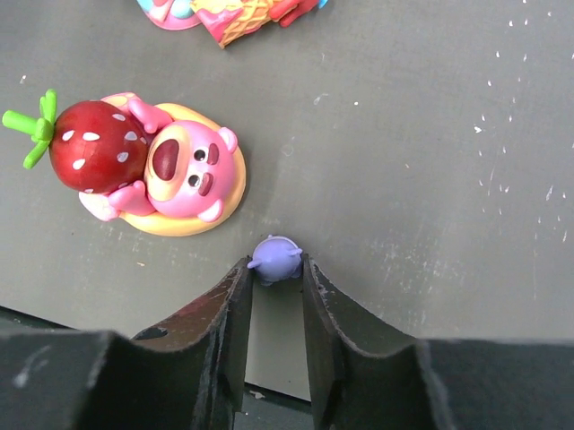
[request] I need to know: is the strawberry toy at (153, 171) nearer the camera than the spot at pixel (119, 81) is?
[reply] yes
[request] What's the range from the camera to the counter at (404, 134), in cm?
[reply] 15.7
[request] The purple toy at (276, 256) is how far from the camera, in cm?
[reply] 13.8
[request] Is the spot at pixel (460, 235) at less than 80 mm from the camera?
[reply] no
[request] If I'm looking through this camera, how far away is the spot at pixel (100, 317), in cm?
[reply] 15.5
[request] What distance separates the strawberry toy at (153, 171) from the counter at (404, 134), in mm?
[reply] 107
